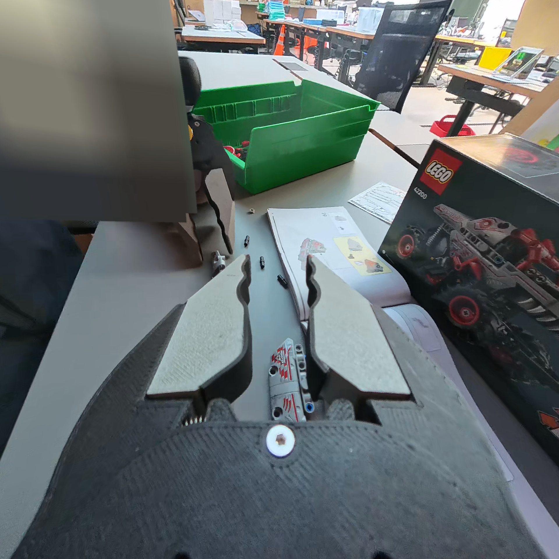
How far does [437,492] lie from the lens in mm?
43

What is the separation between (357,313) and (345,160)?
480mm

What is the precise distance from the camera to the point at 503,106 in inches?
56.03

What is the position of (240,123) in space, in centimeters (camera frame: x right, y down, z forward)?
(-8.2, -32.6, 49.2)

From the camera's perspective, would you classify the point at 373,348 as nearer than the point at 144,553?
No

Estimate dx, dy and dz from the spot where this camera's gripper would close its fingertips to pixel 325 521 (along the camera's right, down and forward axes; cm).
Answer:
(0.8, 5.5, -11.3)

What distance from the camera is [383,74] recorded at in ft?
4.278

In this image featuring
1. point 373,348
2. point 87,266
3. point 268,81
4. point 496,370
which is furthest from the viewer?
point 268,81

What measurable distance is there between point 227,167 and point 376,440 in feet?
0.986

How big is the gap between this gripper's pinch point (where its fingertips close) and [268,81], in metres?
1.145

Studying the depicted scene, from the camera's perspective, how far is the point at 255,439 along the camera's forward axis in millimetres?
50

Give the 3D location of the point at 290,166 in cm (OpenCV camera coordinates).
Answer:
(1.8, -19.1, 39.6)

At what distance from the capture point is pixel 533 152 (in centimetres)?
19.8

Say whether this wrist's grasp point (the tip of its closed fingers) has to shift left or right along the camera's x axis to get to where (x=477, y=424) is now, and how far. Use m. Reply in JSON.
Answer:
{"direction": "right", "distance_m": 0.048}

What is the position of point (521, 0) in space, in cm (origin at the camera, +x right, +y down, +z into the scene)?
(353.5, -407.5, 342.8)

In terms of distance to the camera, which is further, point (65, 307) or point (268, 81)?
point (268, 81)

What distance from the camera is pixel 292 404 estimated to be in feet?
0.582

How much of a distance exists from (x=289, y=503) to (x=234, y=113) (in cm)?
57.9

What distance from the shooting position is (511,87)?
1.314 m

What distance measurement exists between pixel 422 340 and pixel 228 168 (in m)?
0.280

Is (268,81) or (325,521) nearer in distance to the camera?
(325,521)

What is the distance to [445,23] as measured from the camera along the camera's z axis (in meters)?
4.405

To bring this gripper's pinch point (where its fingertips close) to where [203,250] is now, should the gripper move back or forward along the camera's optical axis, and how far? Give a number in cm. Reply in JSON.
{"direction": "forward", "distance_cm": 15.1}

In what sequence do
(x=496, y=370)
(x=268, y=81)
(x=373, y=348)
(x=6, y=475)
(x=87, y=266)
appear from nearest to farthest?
(x=373, y=348) < (x=6, y=475) < (x=496, y=370) < (x=87, y=266) < (x=268, y=81)

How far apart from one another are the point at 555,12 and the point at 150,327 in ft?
7.520

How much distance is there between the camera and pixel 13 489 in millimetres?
151

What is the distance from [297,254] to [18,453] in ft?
0.942
